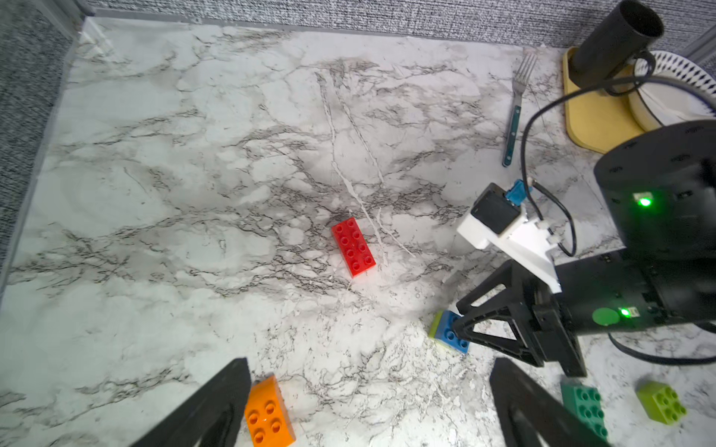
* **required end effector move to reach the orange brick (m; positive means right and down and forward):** [-0.094, 0.169, 0.074]
